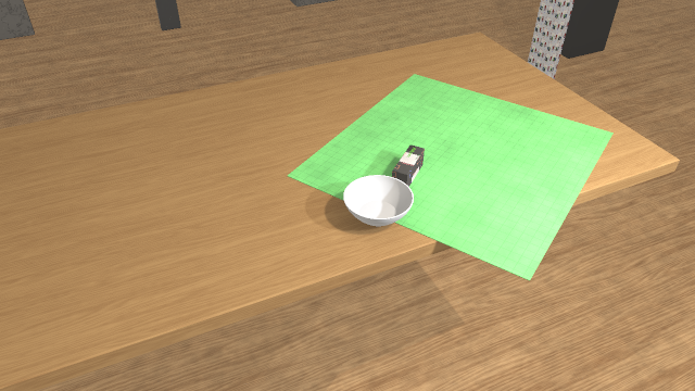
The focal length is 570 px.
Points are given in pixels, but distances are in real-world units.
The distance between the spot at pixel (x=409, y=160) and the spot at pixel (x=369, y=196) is 4 inches.
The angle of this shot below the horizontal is 39 deg.
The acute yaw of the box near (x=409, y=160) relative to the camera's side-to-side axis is 65 deg.
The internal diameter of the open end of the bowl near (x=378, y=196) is 4 inches.
